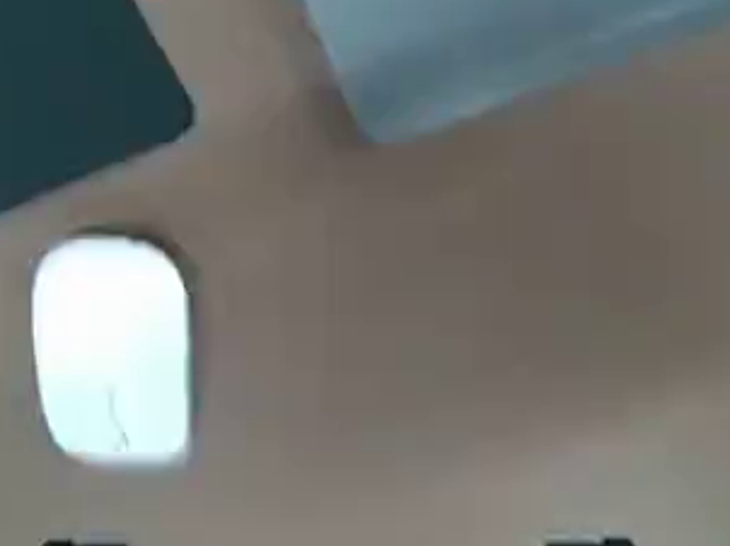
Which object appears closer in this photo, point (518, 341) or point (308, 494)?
point (518, 341)

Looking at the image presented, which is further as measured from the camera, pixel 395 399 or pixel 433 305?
pixel 395 399

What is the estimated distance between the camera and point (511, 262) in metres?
0.367

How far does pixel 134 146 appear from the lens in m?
0.340

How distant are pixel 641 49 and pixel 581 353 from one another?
0.438ft

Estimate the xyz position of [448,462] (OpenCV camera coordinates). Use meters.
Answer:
(0.038, 0.086, 0.425)

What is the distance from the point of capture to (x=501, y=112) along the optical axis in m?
0.333

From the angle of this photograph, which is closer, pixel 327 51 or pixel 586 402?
pixel 327 51

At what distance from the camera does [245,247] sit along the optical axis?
0.363 m

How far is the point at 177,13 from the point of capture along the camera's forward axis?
314 millimetres

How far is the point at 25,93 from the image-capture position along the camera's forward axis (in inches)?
12.93

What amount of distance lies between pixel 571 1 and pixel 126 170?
6.63 inches

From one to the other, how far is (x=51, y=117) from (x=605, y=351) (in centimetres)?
23.6

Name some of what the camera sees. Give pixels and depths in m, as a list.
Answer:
- mouse (114, 351): 0.372 m

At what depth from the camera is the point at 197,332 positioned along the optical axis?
0.385 metres

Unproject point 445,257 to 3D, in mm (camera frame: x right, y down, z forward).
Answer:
(32, -6, 365)

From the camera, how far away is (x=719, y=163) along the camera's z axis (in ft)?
1.130

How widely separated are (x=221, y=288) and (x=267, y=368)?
0.043 meters
